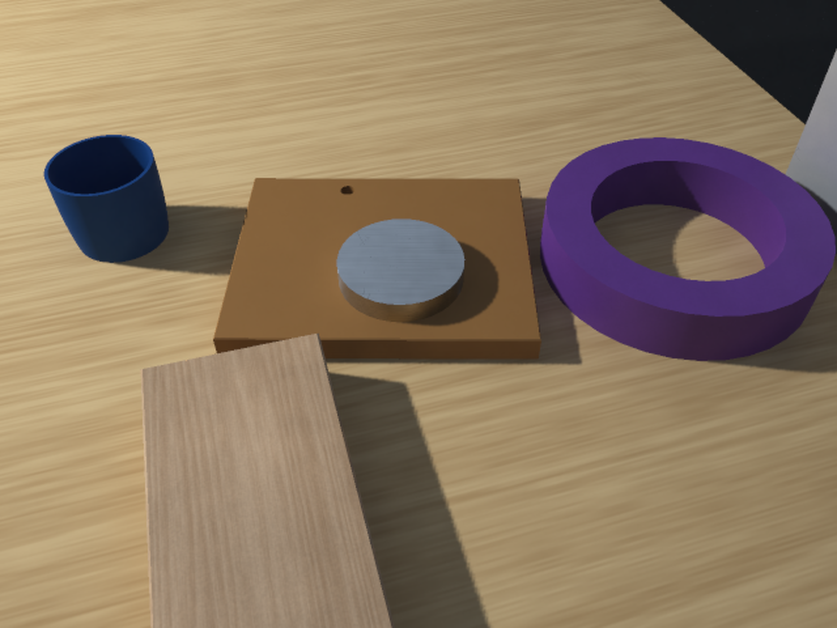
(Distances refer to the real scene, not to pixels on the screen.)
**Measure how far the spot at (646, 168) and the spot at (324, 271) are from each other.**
around 14.8 centimeters

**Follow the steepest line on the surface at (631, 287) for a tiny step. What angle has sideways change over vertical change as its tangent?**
around 90°

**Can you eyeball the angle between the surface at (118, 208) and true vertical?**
around 1°

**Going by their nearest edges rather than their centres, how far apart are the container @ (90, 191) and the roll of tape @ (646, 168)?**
around 16.1 centimeters

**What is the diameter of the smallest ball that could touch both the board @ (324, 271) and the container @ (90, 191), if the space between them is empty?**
around 3.4 centimeters

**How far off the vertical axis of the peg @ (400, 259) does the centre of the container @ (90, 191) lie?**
around 12.9 centimeters

